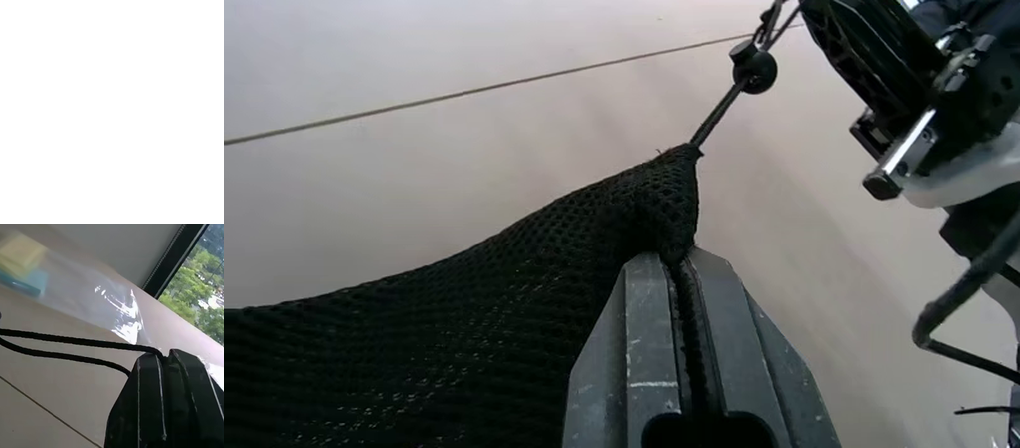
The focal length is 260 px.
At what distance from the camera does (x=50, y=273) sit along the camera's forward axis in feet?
1.29

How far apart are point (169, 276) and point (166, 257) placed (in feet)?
0.22

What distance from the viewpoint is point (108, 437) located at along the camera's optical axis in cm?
6.2

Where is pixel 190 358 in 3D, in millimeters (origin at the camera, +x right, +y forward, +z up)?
(25, 82, -7)

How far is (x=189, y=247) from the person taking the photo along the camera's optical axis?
0.85 meters

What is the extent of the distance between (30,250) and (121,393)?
1.277ft

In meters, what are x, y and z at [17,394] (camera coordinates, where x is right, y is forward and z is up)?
(-0.073, 0.210, -0.046)

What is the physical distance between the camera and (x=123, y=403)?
6.9 cm

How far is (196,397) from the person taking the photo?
65 millimetres

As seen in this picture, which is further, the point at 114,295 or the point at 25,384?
the point at 114,295

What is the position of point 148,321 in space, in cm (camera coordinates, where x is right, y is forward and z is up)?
(6.8, 47.4, 2.7)

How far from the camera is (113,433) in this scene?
0.204 feet

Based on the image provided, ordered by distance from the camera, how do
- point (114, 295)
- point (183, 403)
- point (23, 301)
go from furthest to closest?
point (114, 295)
point (23, 301)
point (183, 403)

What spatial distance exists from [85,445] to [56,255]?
1.177 feet

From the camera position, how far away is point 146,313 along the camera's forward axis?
497 mm

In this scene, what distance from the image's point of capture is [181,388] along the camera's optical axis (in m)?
0.07

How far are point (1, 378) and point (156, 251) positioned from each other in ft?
2.48

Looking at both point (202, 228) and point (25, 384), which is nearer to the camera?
point (25, 384)

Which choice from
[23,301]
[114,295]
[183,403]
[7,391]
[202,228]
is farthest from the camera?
[202,228]

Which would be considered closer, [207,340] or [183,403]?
[183,403]

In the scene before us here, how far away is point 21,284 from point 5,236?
0.14 meters

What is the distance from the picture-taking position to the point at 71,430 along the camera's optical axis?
0.21m
